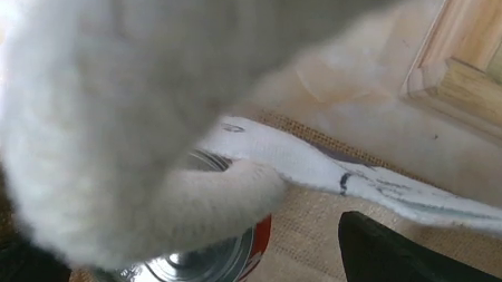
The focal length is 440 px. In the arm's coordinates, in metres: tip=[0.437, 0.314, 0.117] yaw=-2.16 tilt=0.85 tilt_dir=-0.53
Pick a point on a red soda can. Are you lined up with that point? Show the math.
Red soda can: pixel (187, 270)
Spot straight below the gripper: (209, 215)
Error right in the picture ≈ -0.005 m
Error up in the picture ≈ -0.014 m
Picture right, in the arm's axes = (cos(yaw), sin(yaw)) = (cos(-2.16), sin(-2.16)) = (-0.556, -0.831)
Picture up, in the arm's axes = (-sin(yaw), cos(yaw)) = (0.831, -0.556)
Move = error right × picture right + error up × picture up = -0.005 × (-0.556, -0.831) + (-0.014) × (0.831, -0.556) = (-0.009, 0.012) m
Target = tip + move = (0.437, 0.314) + (-0.009, 0.012) = (0.428, 0.326) m
Distance to move = √((-0.009)² + 0.012²) = 0.015 m
Lined up (within 0.02 m)? 0.015 < 0.02, so yes
